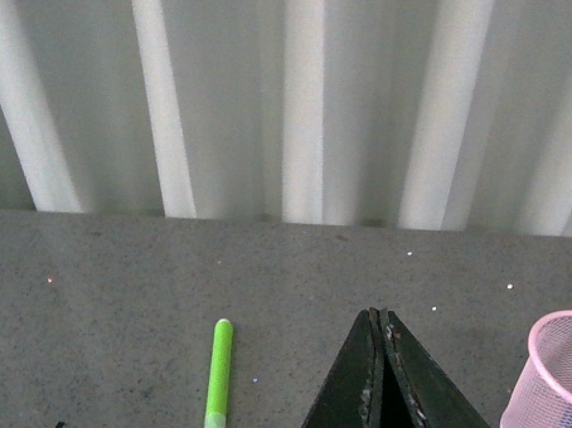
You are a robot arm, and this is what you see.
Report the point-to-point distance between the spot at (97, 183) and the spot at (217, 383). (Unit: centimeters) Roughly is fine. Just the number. 33
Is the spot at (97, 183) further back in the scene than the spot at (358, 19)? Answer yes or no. Yes.
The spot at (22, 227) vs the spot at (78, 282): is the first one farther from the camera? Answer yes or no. Yes.
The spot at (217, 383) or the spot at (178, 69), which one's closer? spot at (217, 383)
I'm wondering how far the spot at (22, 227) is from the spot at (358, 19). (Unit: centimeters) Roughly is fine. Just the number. 44
